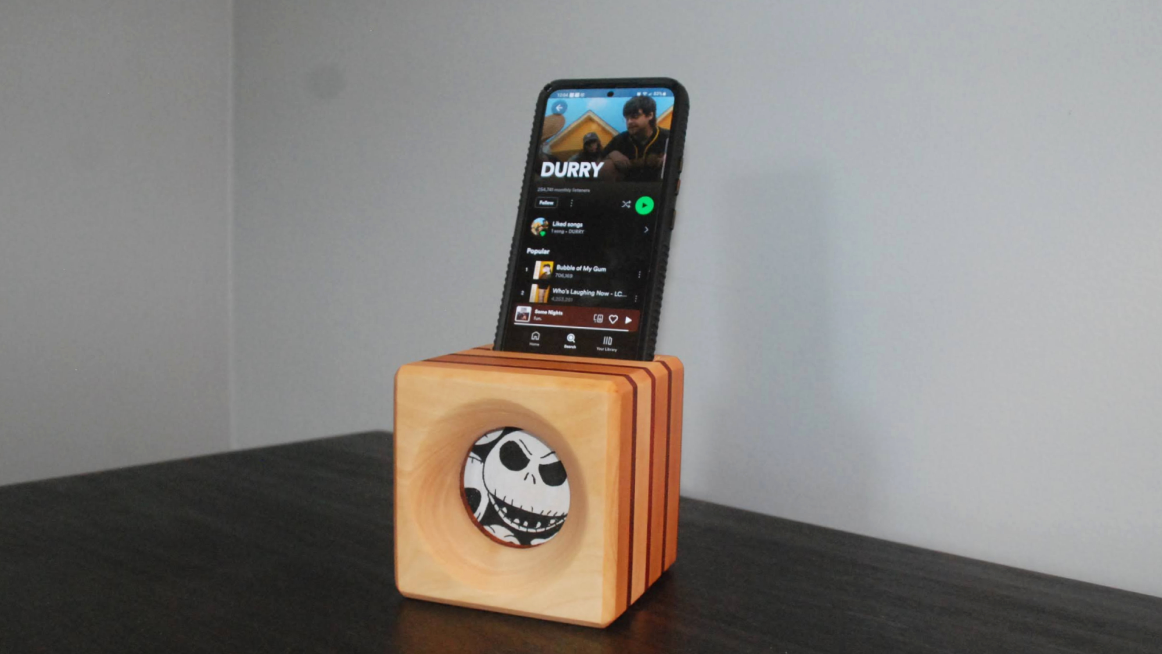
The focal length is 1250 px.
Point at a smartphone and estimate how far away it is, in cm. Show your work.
Position in the image: (594, 220)
Opposite edges: (566, 353), (624, 81)
Size in the image = √((624 - 566)² + (353 - 81)²) = 278 px
Physical size ≈ 15.2 cm
Distance from the camera = focal length × physical size / size in the image = 1250 × 15.2 / 278 = 68.3 cm
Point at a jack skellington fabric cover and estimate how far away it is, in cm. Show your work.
Position in the image: (516, 488)
Opposite edges: (487, 433), (544, 541)
Size in the image = √((544 - 487)² + (541 - 433)²) = 122 px
Physical size ≈ 6.1 cm
Distance from the camera = focal length × physical size / size in the image = 1250 × 6.1 / 122 = 62.5 cm
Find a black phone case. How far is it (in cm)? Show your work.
Position in the image: (667, 200)
Opposite edges: (567, 354), (632, 79)
Size in the image = √((632 - 567)² + (354 - 79)²) = 283 px
Physical size ≈ 15.1 cm
Distance from the camera = focal length × physical size / size in the image = 1250 × 15.1 / 283 = 66.7 cm
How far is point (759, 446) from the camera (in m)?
0.90
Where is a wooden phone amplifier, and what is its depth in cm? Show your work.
Position in the image: (592, 454)
Opposite edges: (395, 491), (678, 470)
Size in the image = √((678 - 395)² + (491 - 470)²) = 284 px
Physical size ≈ 13.8 cm
Distance from the camera = focal length × physical size / size in the image = 1250 × 13.8 / 284 = 60.7 cm
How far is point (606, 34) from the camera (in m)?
0.97
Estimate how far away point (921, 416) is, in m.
0.81
